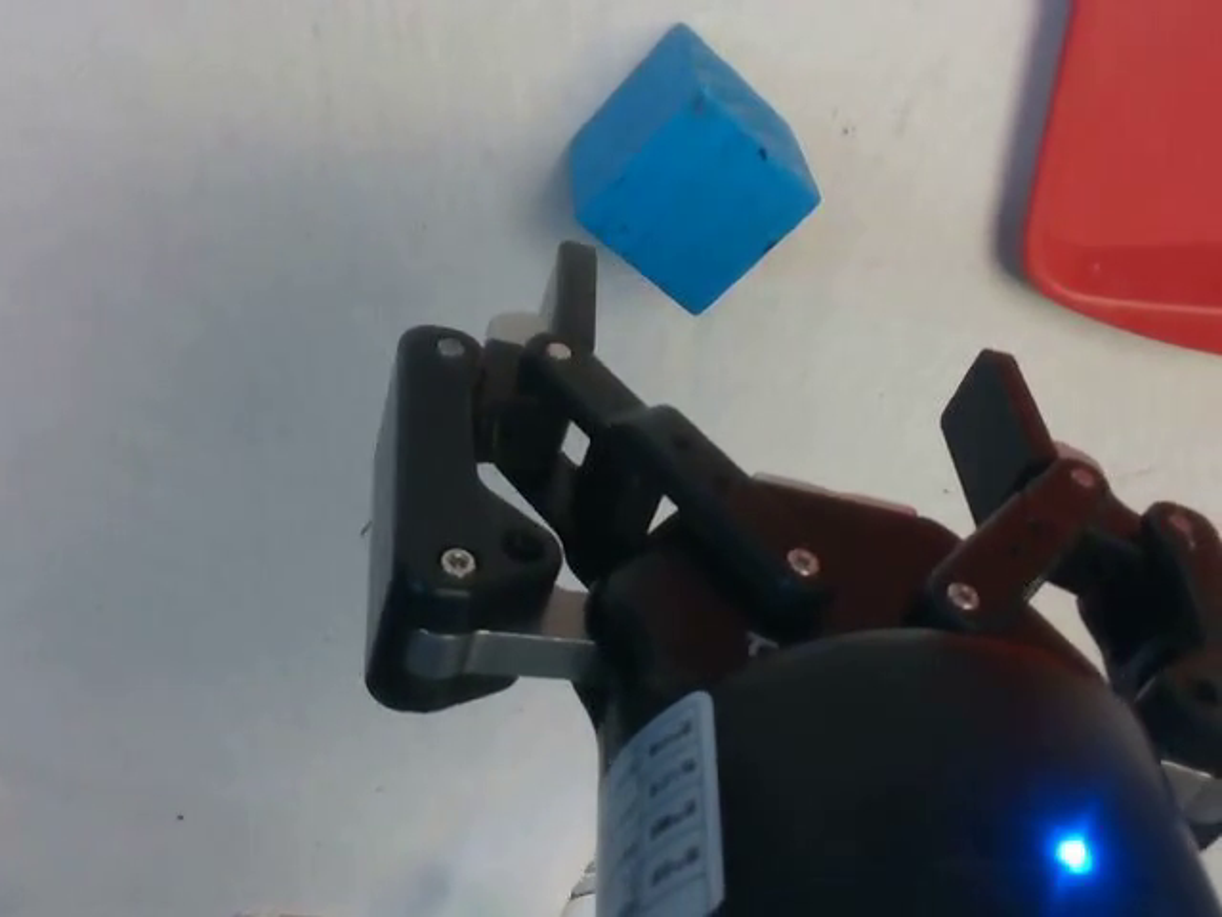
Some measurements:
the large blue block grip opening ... 6.9 cm.
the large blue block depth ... 31.7 cm.
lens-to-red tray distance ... 37.2 cm.
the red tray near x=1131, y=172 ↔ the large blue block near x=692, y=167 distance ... 15.4 cm.
